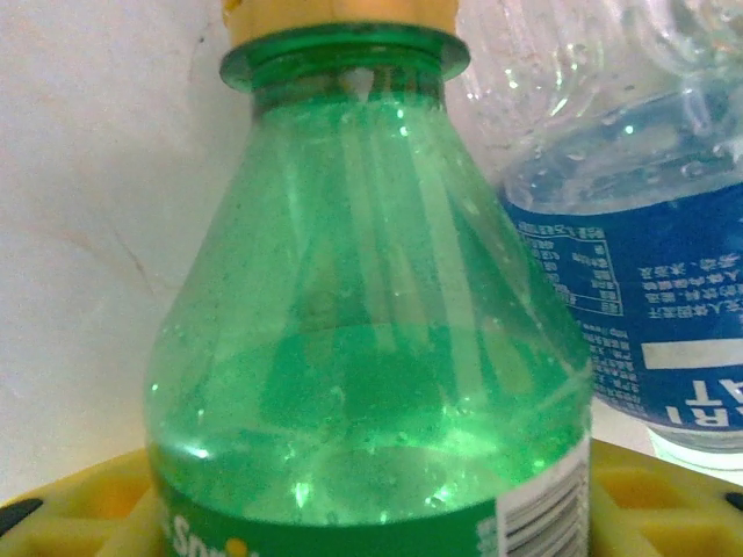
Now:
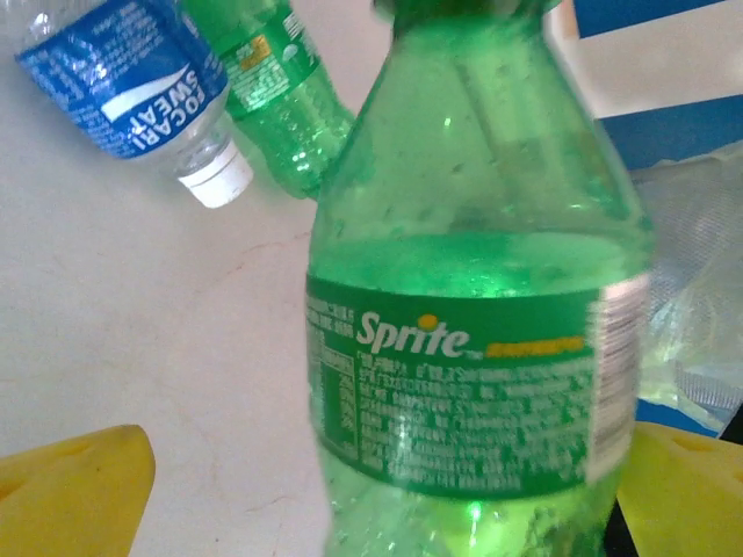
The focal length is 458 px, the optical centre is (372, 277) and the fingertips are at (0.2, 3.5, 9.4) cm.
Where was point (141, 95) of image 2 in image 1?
out of view
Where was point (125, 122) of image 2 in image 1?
[680, 381]
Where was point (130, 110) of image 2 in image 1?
[709, 369]
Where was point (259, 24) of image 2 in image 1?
out of view
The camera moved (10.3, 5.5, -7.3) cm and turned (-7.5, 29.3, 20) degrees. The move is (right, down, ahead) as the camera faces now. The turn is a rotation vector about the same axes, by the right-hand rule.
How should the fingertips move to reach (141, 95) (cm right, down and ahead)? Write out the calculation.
Match in image 1: out of view, so can't triangulate
Depth by eye ≈ 16.5 cm
Right of the camera = (x - centre x) × depth / focal length = (141 - 372) × 16.5 / 458 = -8.3 cm
Down from the camera = (y - centre y) × depth / focal length = (95 - 277) × 16.5 / 458 = -6.6 cm
Offset = (right, down, depth) - fingertips = (-8.3, -6.6, 16.5) - (0.2, 3.5, 9.4) = (-8.5, -10.1, 7.1) cm
If I closed now, would that point be between the fingertips? no
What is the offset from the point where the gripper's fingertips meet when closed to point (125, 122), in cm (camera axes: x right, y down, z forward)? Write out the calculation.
Match in image 1: (680, 381)
Lens distortion: small
Without the rotation = (680, 381) rotated by (7.5, -29.3, -20) degrees = (415, 252)
Parallax in x = 415 - 125 = 290 px
Pixels from centre = 415 - 372 = 43 px
Depth = (focal length × move right - pixels from centre × move ahead) / parallax = (458 × 10.3 - 43 × (-7.3)) / 290 = (4717.4 - (-313.9)) / 290 = 5031.3 / 290 = 17.3 cm
Right of the camera = (x - centre x) × depth / focal length = (125 - 372) × 17.3 / 458 = -9.3 cm
Down from the camera = (y - centre y) × depth / focal length = (122 - 277) × 17.3 / 458 = -5.9 cm
Offset = (right, down, depth) - fingertips = (-9.3, -5.9, 17.3) - (0.2, 3.5, 9.4) = (-9.5, -9.4, 7.9) cm
If I closed now, would that point be between the fingertips? no
